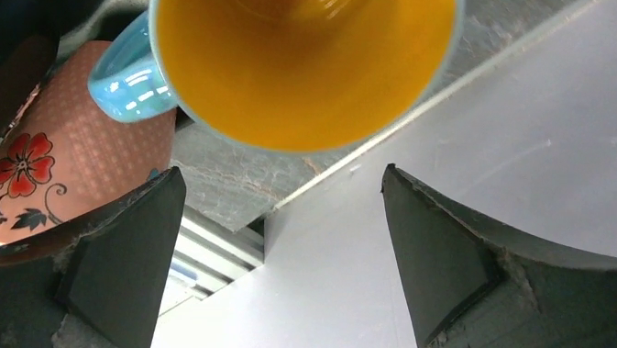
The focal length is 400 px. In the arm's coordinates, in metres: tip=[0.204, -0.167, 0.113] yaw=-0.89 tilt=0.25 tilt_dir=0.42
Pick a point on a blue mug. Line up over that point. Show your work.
Blue mug: at (294, 54)
Spot straight below the gripper: (271, 47)
Gap right in the picture: about 0.009 m
Gap up in the picture: about 0.019 m
Picture right, in the arm's axes = (cos(yaw), sin(yaw)) = (cos(-0.89), sin(-0.89)) = (0.629, -0.777)
Picture up, in the arm's axes = (-sin(yaw), cos(yaw)) = (0.777, 0.629)
Move = gap right * picture right + gap up * picture up = 0.009 * (0.629, -0.777) + 0.019 * (0.777, 0.629) = (0.020, 0.005) m
Target = tip + move = (0.204, -0.167) + (0.020, 0.005) = (0.224, -0.162) m
Distance to move = sqrt(0.020^2 + 0.005^2) = 0.021 m
Lined up to begin with (within 0.02 m)? 0.021 >= 0.02, so no
